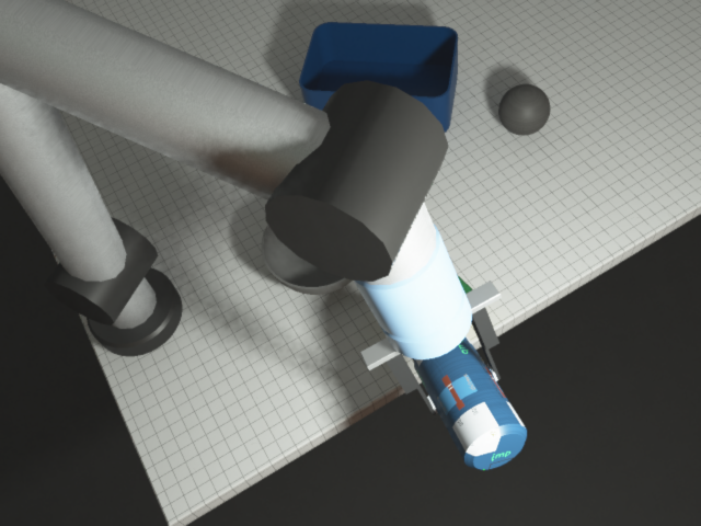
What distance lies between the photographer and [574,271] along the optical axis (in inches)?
37.28

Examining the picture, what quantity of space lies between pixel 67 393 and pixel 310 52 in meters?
1.136

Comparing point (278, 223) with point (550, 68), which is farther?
point (550, 68)

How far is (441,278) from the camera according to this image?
54.1cm

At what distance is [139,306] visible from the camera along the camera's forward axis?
0.915 metres

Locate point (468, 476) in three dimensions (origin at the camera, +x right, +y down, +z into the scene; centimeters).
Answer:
(25.5, 46.1, 158.9)

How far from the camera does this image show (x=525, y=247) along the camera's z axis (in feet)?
3.194

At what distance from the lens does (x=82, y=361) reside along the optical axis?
184.1 centimetres

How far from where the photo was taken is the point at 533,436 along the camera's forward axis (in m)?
1.617

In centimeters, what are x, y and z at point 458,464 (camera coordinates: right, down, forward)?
(23.6, 43.9, 160.5)

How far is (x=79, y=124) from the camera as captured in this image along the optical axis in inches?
46.58

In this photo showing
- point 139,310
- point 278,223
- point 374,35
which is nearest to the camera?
point 278,223

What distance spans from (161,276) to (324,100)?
34.4 centimetres

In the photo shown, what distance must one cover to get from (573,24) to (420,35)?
26.1 cm

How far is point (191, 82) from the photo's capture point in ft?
1.539

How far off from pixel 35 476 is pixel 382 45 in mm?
1269

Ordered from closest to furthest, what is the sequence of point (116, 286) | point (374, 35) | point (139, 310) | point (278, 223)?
point (278, 223)
point (116, 286)
point (139, 310)
point (374, 35)

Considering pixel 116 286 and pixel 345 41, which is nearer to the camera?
pixel 116 286

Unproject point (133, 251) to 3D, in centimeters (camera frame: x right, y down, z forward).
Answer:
(-25.4, -1.3, 85.9)

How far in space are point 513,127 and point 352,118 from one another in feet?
2.038

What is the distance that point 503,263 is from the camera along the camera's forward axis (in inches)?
37.97

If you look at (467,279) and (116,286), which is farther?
(467,279)

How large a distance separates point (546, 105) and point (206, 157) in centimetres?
67.1
